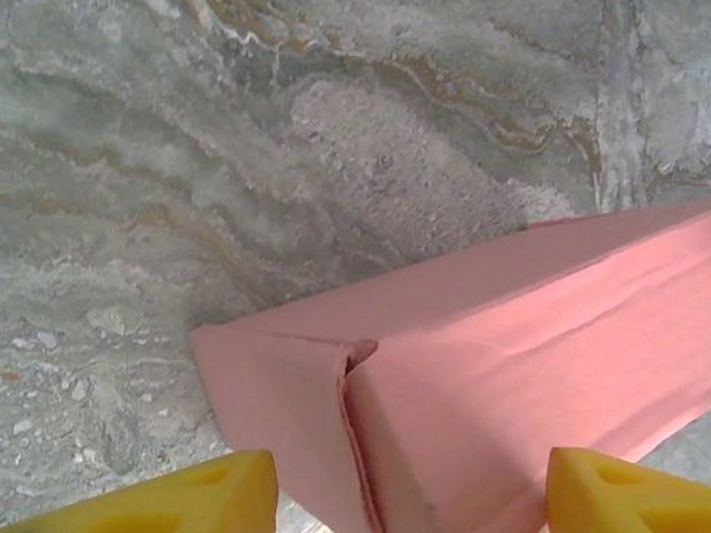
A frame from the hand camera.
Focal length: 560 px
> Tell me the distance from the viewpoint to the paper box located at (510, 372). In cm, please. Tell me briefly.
The distance from the camera to the paper box located at (510, 372) is 10.2cm.
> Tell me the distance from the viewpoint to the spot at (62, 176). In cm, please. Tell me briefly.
The distance from the camera to the spot at (62, 176) is 16.6cm.
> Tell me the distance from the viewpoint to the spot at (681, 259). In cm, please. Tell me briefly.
The distance from the camera to the spot at (681, 259) is 13.3cm.
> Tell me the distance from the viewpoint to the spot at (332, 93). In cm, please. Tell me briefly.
The distance from the camera to the spot at (332, 93) is 20.8cm.
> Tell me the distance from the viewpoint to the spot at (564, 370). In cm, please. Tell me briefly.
The distance from the camera to the spot at (564, 370) is 10.7cm.
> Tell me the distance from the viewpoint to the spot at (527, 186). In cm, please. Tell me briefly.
The distance from the camera to the spot at (527, 186) is 25.3cm.
